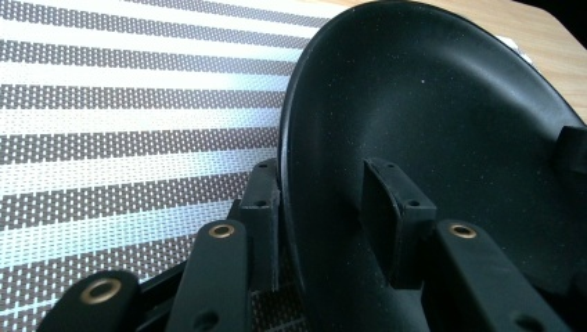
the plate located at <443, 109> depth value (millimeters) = 171
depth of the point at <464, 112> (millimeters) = 175
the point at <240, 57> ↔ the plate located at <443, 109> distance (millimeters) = 117
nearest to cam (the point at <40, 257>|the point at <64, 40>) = point at <40, 257>
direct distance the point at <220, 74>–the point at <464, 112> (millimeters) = 139
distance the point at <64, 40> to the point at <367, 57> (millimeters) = 133
